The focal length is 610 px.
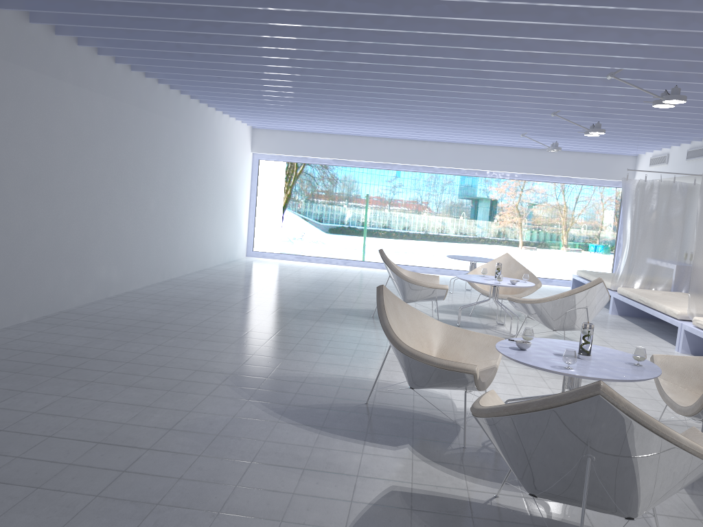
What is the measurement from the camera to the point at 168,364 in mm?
4285

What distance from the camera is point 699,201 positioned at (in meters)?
6.02

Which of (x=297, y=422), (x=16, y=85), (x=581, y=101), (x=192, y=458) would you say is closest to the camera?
(x=192, y=458)

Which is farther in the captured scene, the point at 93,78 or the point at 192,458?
the point at 93,78

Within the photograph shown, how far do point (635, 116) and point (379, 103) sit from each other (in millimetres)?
3029

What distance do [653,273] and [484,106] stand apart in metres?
3.38

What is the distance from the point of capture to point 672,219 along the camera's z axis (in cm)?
817

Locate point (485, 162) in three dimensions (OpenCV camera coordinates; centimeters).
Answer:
(243, -183, 1109)

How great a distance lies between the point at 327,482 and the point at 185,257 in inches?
256

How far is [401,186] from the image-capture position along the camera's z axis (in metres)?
13.1

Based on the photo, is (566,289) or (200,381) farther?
(566,289)

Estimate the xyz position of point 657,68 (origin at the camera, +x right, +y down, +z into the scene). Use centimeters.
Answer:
(238, -152, 473)

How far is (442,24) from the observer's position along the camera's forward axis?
4203 mm

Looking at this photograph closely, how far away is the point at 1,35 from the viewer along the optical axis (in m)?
4.57

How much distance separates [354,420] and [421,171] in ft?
27.5

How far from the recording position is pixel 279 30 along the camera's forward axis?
184 inches

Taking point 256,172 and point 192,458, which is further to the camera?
point 256,172

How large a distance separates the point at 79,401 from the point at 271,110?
6279 millimetres

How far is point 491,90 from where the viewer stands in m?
6.23

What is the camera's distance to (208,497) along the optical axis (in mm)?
2491

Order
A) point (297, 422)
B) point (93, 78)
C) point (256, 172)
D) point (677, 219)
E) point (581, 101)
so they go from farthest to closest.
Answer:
point (256, 172), point (677, 219), point (581, 101), point (93, 78), point (297, 422)

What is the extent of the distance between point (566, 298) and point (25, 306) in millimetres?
4693

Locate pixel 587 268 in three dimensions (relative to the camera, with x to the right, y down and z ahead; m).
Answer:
(4.96, 0.11, 12.80)
